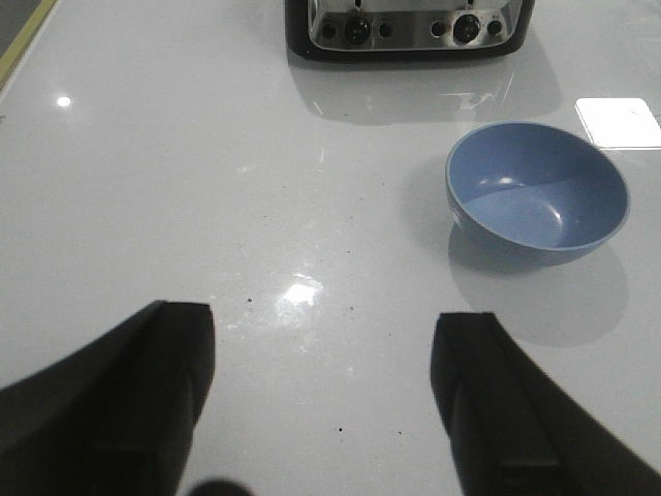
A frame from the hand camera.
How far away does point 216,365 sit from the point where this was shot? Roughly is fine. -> 35 cm
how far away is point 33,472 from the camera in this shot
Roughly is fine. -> 6 cm
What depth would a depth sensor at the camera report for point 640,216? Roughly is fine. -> 44 cm
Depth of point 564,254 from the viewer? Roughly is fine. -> 35 cm
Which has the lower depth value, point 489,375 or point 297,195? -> Point 489,375
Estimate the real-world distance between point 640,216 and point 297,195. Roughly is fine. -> 30 cm
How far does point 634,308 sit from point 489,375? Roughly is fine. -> 36 cm
